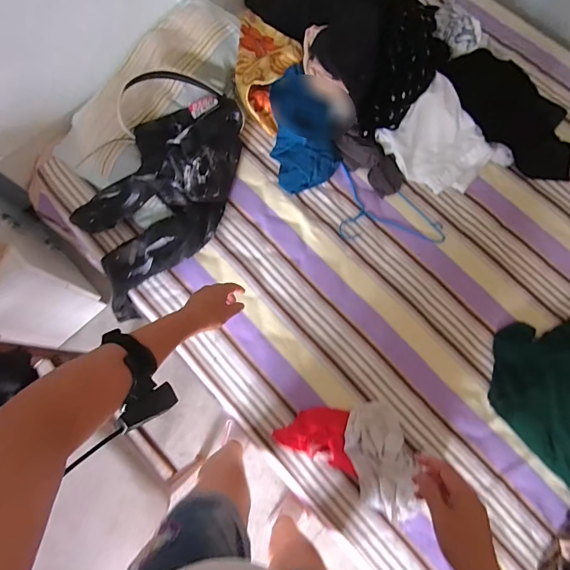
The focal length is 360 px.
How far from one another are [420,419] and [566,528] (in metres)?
0.351

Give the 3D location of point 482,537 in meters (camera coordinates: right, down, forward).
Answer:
(0.217, 0.278, 0.395)

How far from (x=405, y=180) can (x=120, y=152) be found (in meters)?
0.779

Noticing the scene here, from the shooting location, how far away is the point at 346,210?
991mm

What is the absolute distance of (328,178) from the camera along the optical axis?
1011 millimetres

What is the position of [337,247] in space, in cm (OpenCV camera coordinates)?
(13.7, -9.9, 94.5)

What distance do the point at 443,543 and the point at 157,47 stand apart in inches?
48.82

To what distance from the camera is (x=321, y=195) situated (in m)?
1.002

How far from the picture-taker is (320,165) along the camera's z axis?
3.301 feet

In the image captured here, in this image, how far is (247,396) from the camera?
87.2 cm

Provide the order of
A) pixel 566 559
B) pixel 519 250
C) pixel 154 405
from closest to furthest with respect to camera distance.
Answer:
pixel 154 405 < pixel 566 559 < pixel 519 250

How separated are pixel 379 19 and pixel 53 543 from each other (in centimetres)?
146.2

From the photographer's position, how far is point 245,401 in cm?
87.1

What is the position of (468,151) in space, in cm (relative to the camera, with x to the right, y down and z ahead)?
(49.7, -36.0, 96.9)

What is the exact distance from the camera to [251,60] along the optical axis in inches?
40.30

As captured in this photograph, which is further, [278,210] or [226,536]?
[278,210]

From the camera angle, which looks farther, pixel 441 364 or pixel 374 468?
pixel 441 364

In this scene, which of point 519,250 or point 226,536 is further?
point 519,250

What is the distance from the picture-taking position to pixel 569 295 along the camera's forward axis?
90.6 centimetres

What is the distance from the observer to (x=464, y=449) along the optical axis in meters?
0.832

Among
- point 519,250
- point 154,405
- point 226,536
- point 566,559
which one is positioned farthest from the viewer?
point 519,250

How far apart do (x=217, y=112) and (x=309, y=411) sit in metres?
0.800

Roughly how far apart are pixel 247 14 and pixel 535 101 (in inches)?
33.92
